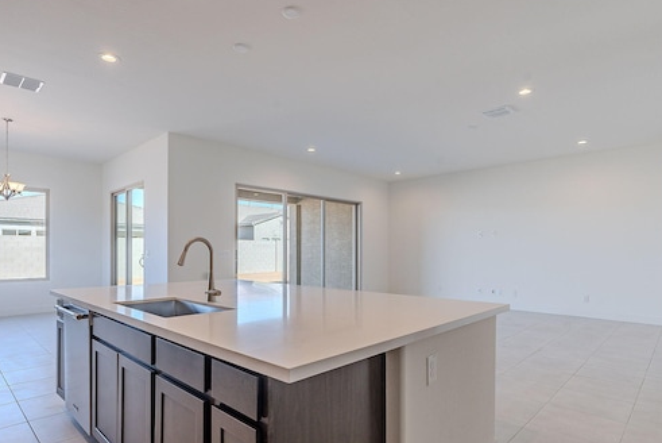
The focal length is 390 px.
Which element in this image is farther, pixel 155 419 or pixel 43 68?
pixel 43 68

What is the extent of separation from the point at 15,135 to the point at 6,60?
287 centimetres

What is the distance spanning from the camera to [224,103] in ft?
14.2

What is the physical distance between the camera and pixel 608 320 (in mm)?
6378

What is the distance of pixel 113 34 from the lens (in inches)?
114

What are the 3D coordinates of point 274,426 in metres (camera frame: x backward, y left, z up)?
(-1.12, 0.17, -0.62)

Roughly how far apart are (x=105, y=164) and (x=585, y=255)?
28.7 ft

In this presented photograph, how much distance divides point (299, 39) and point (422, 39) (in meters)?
0.93

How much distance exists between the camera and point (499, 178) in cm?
778

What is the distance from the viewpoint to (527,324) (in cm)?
594

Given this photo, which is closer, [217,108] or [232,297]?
[232,297]

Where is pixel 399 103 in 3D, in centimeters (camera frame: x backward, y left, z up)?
(-439, -74, 128)

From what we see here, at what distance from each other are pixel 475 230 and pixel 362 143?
341 cm

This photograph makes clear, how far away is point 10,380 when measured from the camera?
3.19m

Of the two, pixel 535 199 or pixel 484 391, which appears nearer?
pixel 484 391

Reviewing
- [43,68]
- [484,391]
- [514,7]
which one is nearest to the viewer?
[484,391]

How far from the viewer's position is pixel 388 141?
19.5 feet

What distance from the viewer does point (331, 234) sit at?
323 inches

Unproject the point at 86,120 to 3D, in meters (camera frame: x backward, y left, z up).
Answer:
(-4.78, 3.08, 1.25)

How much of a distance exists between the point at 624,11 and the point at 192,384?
3505 mm

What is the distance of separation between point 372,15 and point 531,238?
593cm

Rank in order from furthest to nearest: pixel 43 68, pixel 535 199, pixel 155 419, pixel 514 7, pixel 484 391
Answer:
pixel 535 199, pixel 43 68, pixel 514 7, pixel 484 391, pixel 155 419

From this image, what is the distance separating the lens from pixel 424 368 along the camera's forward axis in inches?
63.3
